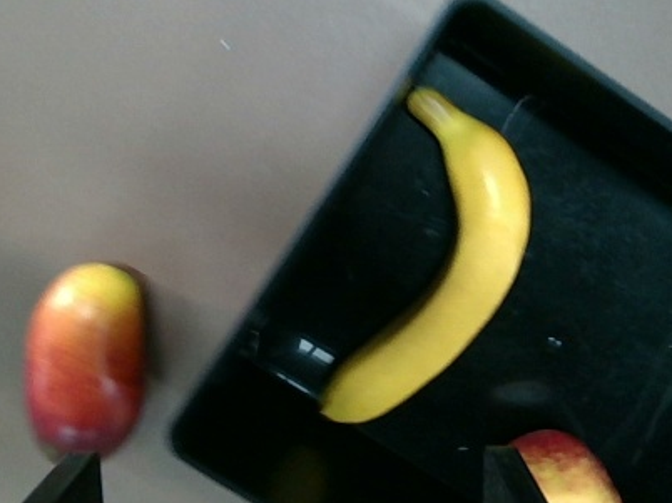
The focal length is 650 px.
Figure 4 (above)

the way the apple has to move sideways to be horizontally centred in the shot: left.
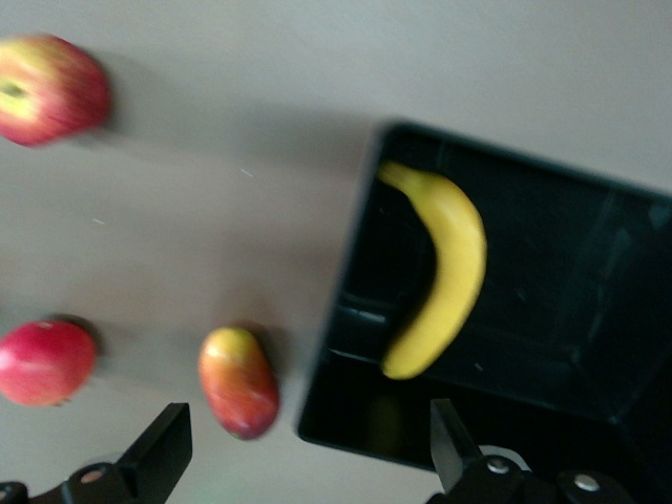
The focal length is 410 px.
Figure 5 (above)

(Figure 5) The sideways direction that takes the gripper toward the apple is left.
